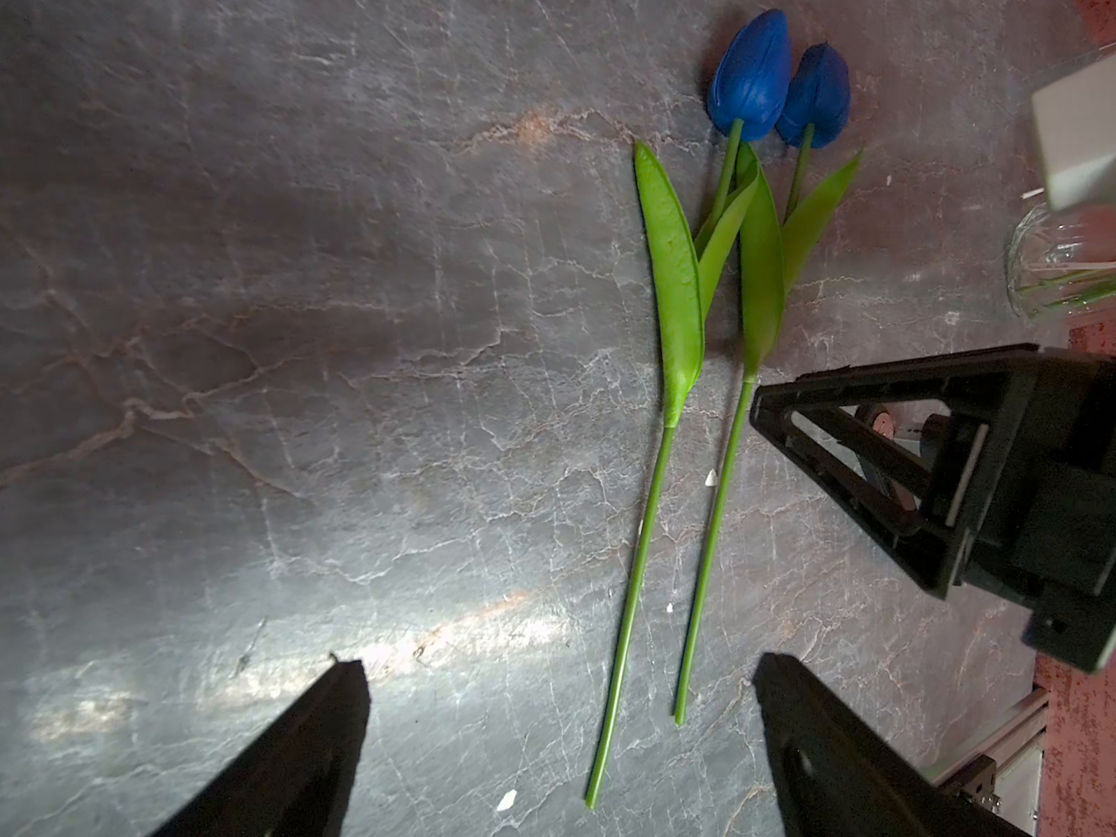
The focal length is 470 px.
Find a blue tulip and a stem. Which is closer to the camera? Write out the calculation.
Blue tulip: pixel (748, 90), depth ≈ 20.5 cm
Stem: pixel (706, 570), depth ≈ 23.6 cm
Depths: 20.5 < 23.6
Closer to the camera: blue tulip
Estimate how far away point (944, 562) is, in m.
0.132
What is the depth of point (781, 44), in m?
0.207
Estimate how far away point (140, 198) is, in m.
0.120
